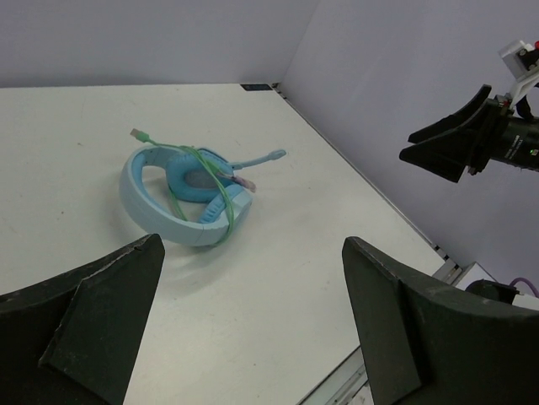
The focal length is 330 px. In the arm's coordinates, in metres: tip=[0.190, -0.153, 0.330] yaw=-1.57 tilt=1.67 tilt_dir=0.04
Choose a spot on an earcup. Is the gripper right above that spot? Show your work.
Earcup: at (216, 207)
Going straight down, the gripper lands: below the image
Gap right in the image ≈ 0.025 m
Gap up in the image ≈ 0.244 m
Image right, in the arm's axes = (cos(yaw), sin(yaw)) = (cos(-1.57), sin(-1.57)) = (0.001, -1.000)
Image up, in the arm's axes = (-sin(yaw), cos(yaw)) = (1.000, 0.001)
Move = gap right * image right + gap up * image up = 0.025 * (0.001, -1.000) + 0.244 * (1.000, 0.001) = (0.244, -0.025) m
Goal = tip + move = (0.190, -0.153) + (0.244, -0.025) = (0.434, -0.178) m
Length of the move = sqrt(0.244^2 + (-0.025)^2) = 0.245 m
Lined up (within 0.02 m)? 0.245 >= 0.02, so no
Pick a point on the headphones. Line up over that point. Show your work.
Headphones: at (200, 177)
Going straight down, the gripper lands: below the image
Gap right in the image ≈ -0.003 m
Gap up in the image ≈ 0.325 m
Image right, in the arm's axes = (cos(yaw), sin(yaw)) = (cos(-1.57), sin(-1.57)) = (0.001, -1.000)
Image up, in the arm's axes = (-sin(yaw), cos(yaw)) = (1.000, 0.001)
Move = gap right * image right + gap up * image up = -0.003 * (0.001, -1.000) + 0.325 * (1.000, 0.001) = (0.325, 0.003) m
Goal = tip + move = (0.190, -0.153) + (0.325, 0.003) = (0.515, -0.150) m
Length of the move = sqrt(0.325^2 + 0.003^2) = 0.325 m
Lined up before the move (within 0.02 m)? 0.325 >= 0.02, so no
